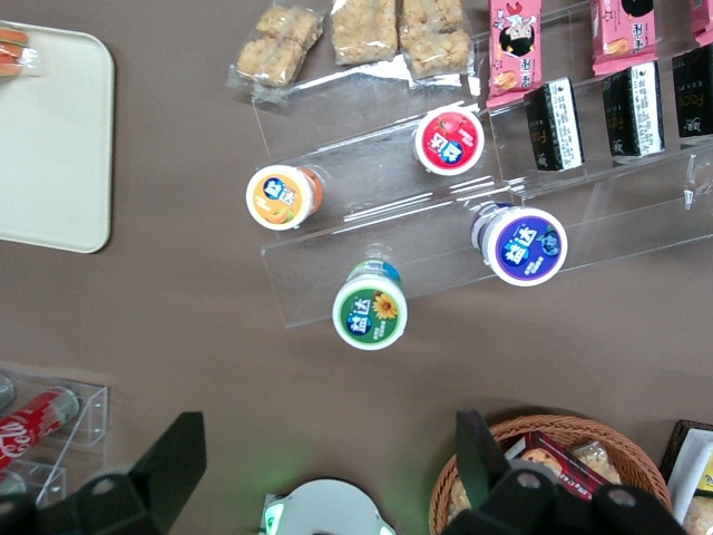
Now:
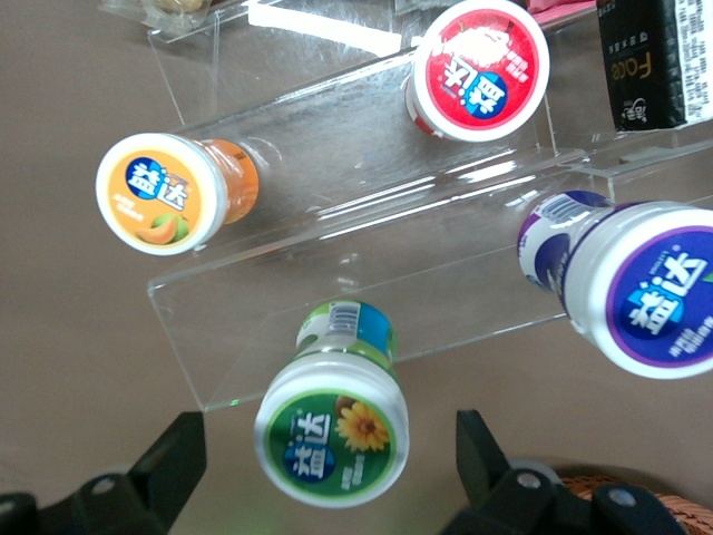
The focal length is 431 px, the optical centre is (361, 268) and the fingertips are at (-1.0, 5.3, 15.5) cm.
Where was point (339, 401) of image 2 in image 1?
[375, 293]
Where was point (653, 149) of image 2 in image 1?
[551, 182]
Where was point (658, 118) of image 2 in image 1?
[551, 165]
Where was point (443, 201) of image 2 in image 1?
[431, 206]
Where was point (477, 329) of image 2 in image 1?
[448, 280]
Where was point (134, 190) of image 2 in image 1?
[267, 194]
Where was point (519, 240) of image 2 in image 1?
[471, 228]
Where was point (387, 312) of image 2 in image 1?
[397, 269]
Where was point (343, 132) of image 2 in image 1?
[375, 165]
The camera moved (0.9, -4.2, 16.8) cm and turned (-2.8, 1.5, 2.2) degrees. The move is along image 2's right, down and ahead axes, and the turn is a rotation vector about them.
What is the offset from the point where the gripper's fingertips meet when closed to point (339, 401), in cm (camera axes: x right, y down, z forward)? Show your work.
Same point in image 1: (375, 293)
Lens distortion: small
Corrected for the turn = (375, 293) rotated by (2.8, -1.5, -2.2) degrees = (364, 272)
Parallax in y = 272 - 401 = -129 px
Pixels from centre = 272 - 268 = 4 px
Depth = (focal length × move down - pixels from centre × move ahead) / parallax = (431 × (-4.2) - 4 × 16.8) / (-129) = (-1810.2 - 67.2) / (-129) = -1877.4 / (-129) = 14.6 cm
Right of the camera = (x - centre x) × depth / focal length = (339 - 361) × 14.6 / 431 = -0.7 cm
Down from the camera = (y - centre y) × depth / focal length = (401 - 268) × 14.6 / 431 = 4.5 cm
From the fingertips = (right, down, depth) - fingertips = (-0.7, 4.5, 14.6) - (-1.0, 5.3, 15.5) = (0.3, -0.8, -0.9) cm
If I closed now, would that point be between the fingertips? yes
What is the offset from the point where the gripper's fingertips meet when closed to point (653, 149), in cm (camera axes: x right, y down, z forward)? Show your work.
Same point in image 1: (551, 182)
Lens distortion: small
Corrected for the turn = (551, 182) rotated by (2.8, -1.5, -2.2) degrees = (536, 154)
Parallax in x = 536 - 653 = -117 px
Pixels from centre = 536 - 361 = 175 px
Depth = (focal length × move right - pixels from centre × move ahead) / parallax = (431 × 0.9 - 175 × 16.8) / (-117) = (387.9 - 2940) / (-117) = -2552.1 / (-117) = 21.8 cm
Right of the camera ≈ 15.0 cm
Down from the camera ≈ -6.1 cm
From the fingertips = (right, down, depth) - fingertips = (15.0, -6.1, 21.8) - (-1.0, 5.3, 15.5) = (16.0, -11.4, 6.3) cm
If I closed now, would that point be between the fingertips? no
